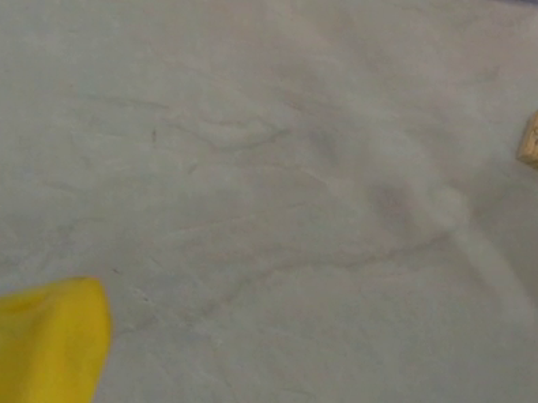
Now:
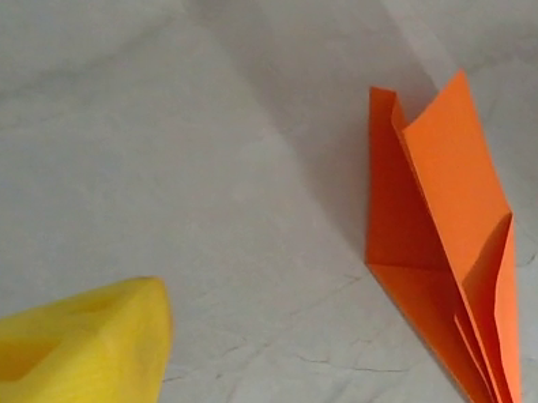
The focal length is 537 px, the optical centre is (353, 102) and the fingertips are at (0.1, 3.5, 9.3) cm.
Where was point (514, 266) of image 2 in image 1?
out of view
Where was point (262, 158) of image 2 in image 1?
[521, 320]
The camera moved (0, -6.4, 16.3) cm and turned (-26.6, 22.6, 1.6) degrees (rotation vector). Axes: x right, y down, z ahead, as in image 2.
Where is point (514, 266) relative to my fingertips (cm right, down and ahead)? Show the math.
Same point in image 1: out of view, so can't triangulate
Depth by eye ≈ 30.5 cm
Right of the camera = (x - centre x) * depth / focal length = (514 - 353) * 30.5 / 537 = 9.1 cm
Down from the camera = (y - centre y) * depth / focal length = (266 - 102) * 30.5 / 537 = 9.3 cm
From the fingertips = (right, down, depth) - fingertips = (9.1, 9.3, 30.5) - (0.1, 3.5, 9.3) = (9.0, 5.8, 21.2) cm
Is that point where the fingertips would close? no
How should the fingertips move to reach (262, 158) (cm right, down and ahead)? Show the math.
Same point in image 1: (521, 320)
Lens distortion: small
Corrected for the turn = (521, 320) rotated by (26.6, -22.6, -1.6) degrees = (299, 52)
Disparity in y = 52 - 158 = -106 px
Pixels from centre = 52 - 102 = -50 px
Depth = (focal length * move down - pixels from centre * move ahead) / disparity = (537 * (-6.4) - (-50) * 16.3) / (-106) = (-3436.8 - (-815)) / (-106) = -2621.8 / (-106) = 24.7 cm
Right of the camera = (x - centre x) * depth / focal length = (262 - 353) * 24.7 / 537 = -4.2 cm
Down from the camera = (y - centre y) * depth / focal length = (158 - 102) * 24.7 / 537 = 2.6 cm
From the fingertips = (right, down, depth) - fingertips = (-4.2, 2.6, 24.7) - (0.1, 3.5, 9.3) = (-4.3, -0.9, 15.4) cm
Is that point where the fingertips would close? no
